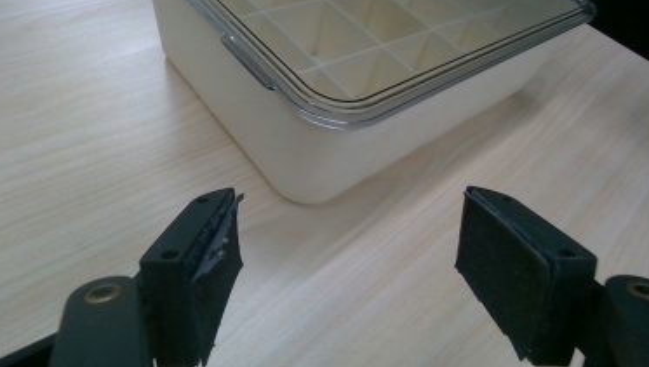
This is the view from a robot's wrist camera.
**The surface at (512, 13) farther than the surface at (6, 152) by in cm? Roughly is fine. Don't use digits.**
fourteen centimetres

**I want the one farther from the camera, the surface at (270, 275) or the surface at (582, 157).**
the surface at (582, 157)

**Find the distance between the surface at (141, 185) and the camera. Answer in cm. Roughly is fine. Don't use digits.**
twenty-one centimetres

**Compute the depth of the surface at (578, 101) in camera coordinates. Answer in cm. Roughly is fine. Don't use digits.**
thirty-eight centimetres

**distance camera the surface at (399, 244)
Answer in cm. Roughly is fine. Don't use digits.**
twenty-three centimetres

